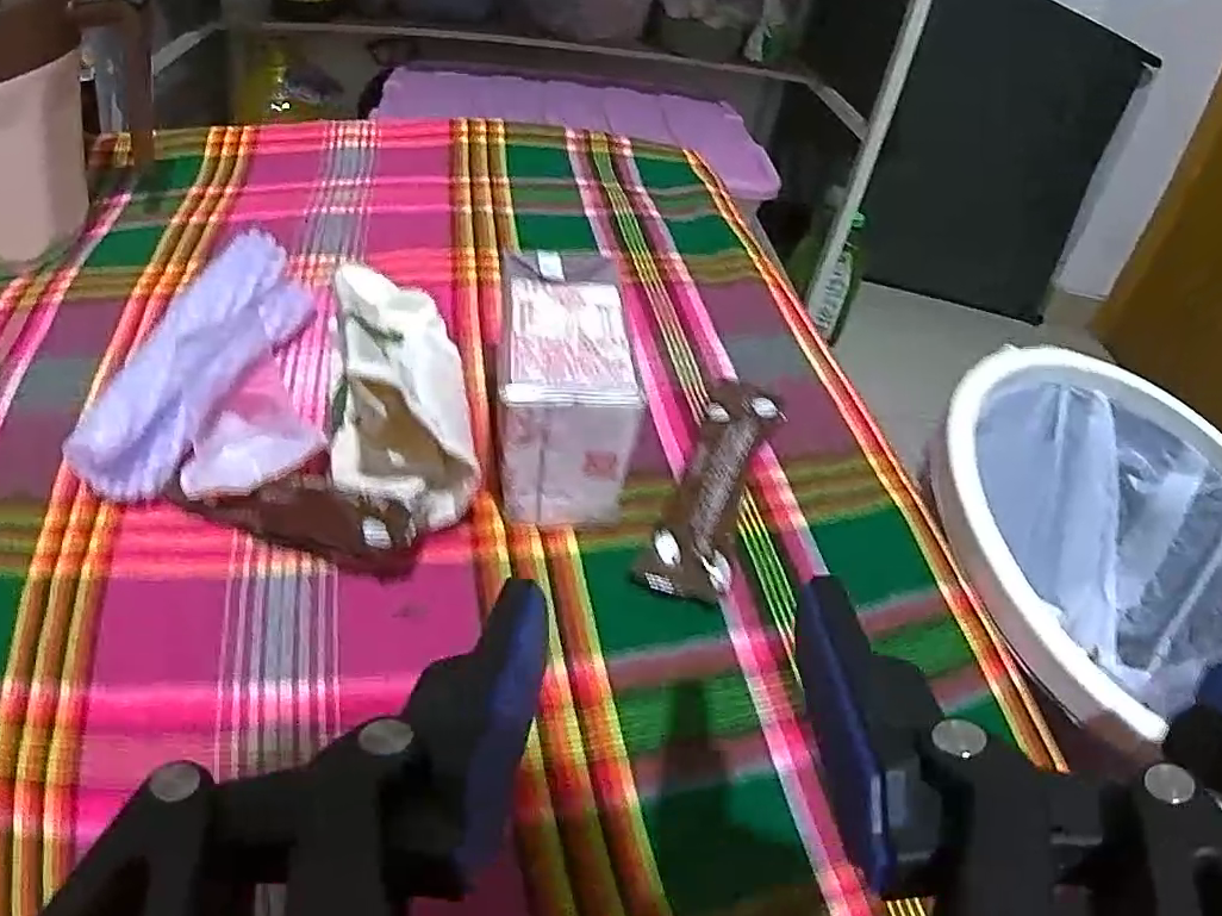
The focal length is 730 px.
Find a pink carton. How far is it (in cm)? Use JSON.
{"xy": [568, 375], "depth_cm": 18.5}
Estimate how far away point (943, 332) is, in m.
1.361
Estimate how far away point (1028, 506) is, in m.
0.368
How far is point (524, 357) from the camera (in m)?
0.186
